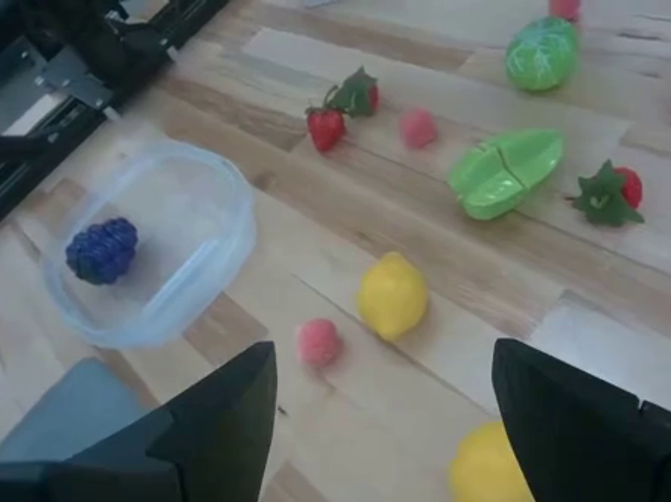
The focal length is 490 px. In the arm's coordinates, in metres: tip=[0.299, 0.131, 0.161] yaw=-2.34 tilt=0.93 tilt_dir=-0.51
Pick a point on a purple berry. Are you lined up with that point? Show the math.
Purple berry: at (101, 249)
Spot straight below the gripper: (468, 464)
Gap right in the image ~ -0.271 m
Gap up in the image ~ 0.180 m
Image right, in the arm's axes = (cos(yaw), sin(yaw)) = (cos(-2.34), sin(-2.34)) = (-0.696, -0.718)
Image up, in the arm's axes = (-sin(yaw), cos(yaw)) = (0.718, -0.696)
Move = gap right * image right + gap up * image up = -0.271 * (-0.696, -0.718) + 0.180 * (0.718, -0.696) = (0.318, 0.069) m
Goal = tip + move = (0.299, 0.131) + (0.318, 0.069) = (0.617, 0.200) m
Length of the move = sqrt(0.318**2 + 0.069**2) = 0.325 m
Lined up (within 0.02 m)? 0.325 >= 0.02, so no
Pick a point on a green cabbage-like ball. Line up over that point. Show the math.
Green cabbage-like ball: at (543, 47)
Spot straight below the gripper: (468, 464)
Gap right in the image ~ 0.086 m
Gap up in the image ~ 0.270 m
Image right, in the arm's axes = (cos(yaw), sin(yaw)) = (cos(-2.34), sin(-2.34)) = (-0.696, -0.718)
Image up, in the arm's axes = (-sin(yaw), cos(yaw)) = (0.718, -0.696)
Move = gap right * image right + gap up * image up = 0.086 * (-0.696, -0.718) + 0.270 * (0.718, -0.696) = (0.134, -0.250) m
Goal = tip + move = (0.299, 0.131) + (0.134, -0.250) = (0.433, -0.119) m
Length of the move = sqrt(0.134**2 + (-0.250)**2) = 0.284 m
Lined up before moving (within 0.02 m)? 0.284 >= 0.02, so no
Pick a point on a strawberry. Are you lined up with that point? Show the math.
Strawberry: at (326, 121)
Spot straight below the gripper: (468, 464)
Gap right in the image ~ -0.082 m
Gap up in the image ~ 0.276 m
Image right, in the arm's axes = (cos(yaw), sin(yaw)) = (cos(-2.34), sin(-2.34)) = (-0.696, -0.718)
Image up, in the arm's axes = (-sin(yaw), cos(yaw)) = (0.718, -0.696)
Move = gap right * image right + gap up * image up = -0.082 * (-0.696, -0.718) + 0.276 * (0.718, -0.696) = (0.255, -0.133) m
Goal = tip + move = (0.299, 0.131) + (0.255, -0.133) = (0.554, -0.002) m
Length of the move = sqrt(0.255**2 + (-0.133)**2) = 0.288 m
Lined up (within 0.02 m)? 0.288 >= 0.02, so no
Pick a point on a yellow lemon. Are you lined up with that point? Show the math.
Yellow lemon: at (392, 293)
Spot straight below the gripper: (468, 464)
Gap right in the image ~ -0.032 m
Gap up in the image ~ 0.097 m
Image right, in the arm's axes = (cos(yaw), sin(yaw)) = (cos(-2.34), sin(-2.34)) = (-0.696, -0.718)
Image up, in the arm's axes = (-sin(yaw), cos(yaw)) = (0.718, -0.696)
Move = gap right * image right + gap up * image up = -0.032 * (-0.696, -0.718) + 0.097 * (0.718, -0.696) = (0.092, -0.045) m
Goal = tip + move = (0.299, 0.131) + (0.092, -0.045) = (0.391, 0.086) m
Length of the move = sqrt(0.092**2 + (-0.045)**2) = 0.102 m
Lined up (within 0.02 m)? 0.102 >= 0.02, so no
